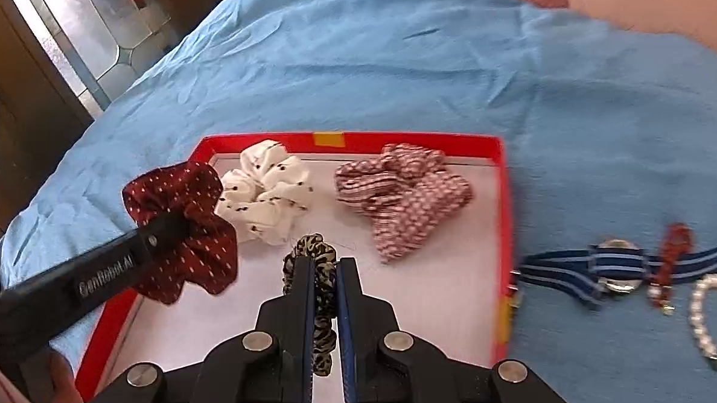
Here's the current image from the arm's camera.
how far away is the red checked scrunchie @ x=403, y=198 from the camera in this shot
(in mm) About 225 millimeters.
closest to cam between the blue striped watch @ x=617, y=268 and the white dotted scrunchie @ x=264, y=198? The blue striped watch is closer.
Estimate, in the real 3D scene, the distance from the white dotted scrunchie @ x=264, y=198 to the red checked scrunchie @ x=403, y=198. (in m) I get 0.097 meters.
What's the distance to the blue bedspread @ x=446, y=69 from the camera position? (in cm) 35.9 centimeters from the camera.
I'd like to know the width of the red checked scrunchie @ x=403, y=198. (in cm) 6.5 centimeters or so.
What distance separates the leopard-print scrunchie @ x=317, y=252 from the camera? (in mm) That's 127 millimeters.
